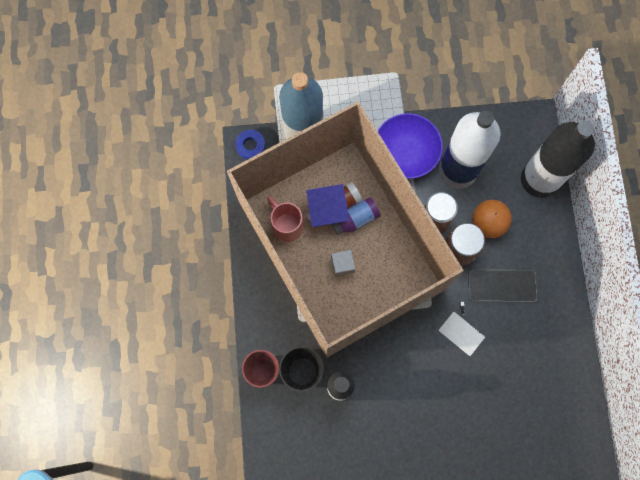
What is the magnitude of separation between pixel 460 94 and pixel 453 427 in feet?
4.570

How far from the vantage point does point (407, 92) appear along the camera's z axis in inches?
104.40

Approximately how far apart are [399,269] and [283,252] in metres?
0.258

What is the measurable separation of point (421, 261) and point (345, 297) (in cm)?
18.6

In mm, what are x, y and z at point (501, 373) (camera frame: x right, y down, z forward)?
(387, 285, 1629)

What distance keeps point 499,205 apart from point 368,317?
14.60 inches

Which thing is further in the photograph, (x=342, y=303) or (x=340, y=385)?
(x=342, y=303)

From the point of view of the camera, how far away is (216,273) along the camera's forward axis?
2511 mm

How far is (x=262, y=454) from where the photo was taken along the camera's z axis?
1595 millimetres

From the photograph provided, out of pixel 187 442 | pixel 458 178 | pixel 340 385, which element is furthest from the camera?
pixel 187 442

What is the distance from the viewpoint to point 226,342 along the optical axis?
245.9cm

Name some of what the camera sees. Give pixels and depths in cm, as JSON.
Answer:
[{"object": "bowl", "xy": [412, 143], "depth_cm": 174.4}, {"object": "can", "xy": [441, 209], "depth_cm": 158.6}]

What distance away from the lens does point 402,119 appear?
172.2 centimetres

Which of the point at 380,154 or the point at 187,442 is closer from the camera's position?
the point at 380,154

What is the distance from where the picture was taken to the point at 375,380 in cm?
162.8

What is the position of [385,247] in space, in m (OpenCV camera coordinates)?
(0.145, 0.017, 1.690)

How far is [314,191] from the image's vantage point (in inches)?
64.62

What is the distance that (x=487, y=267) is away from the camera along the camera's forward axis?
1.682 m
